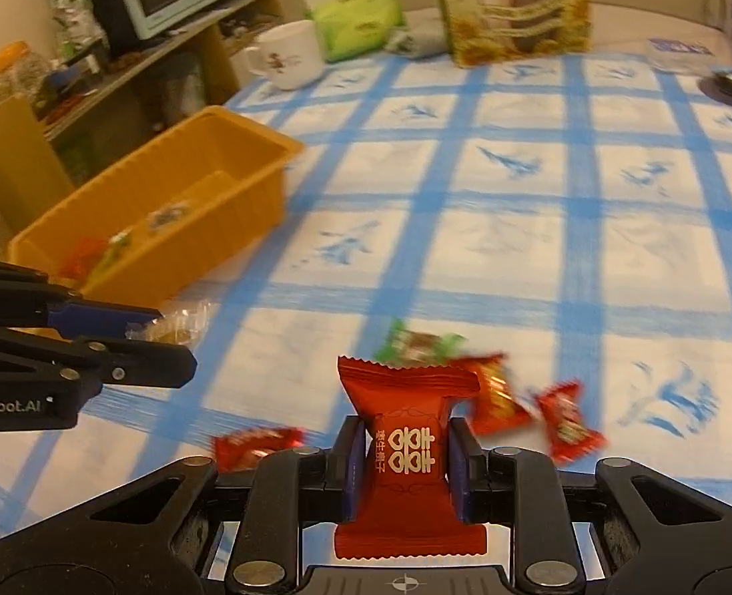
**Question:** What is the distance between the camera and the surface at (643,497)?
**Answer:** 7.3 cm

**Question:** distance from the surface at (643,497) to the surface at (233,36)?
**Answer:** 145.0 cm

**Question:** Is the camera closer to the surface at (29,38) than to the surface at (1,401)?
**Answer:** nope

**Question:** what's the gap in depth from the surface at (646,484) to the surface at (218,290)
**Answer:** 30.3 cm

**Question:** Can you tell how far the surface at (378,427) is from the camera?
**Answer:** 13.1 cm

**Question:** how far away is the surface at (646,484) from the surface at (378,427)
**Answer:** 7.4 cm

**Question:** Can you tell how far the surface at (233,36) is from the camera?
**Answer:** 122.8 cm

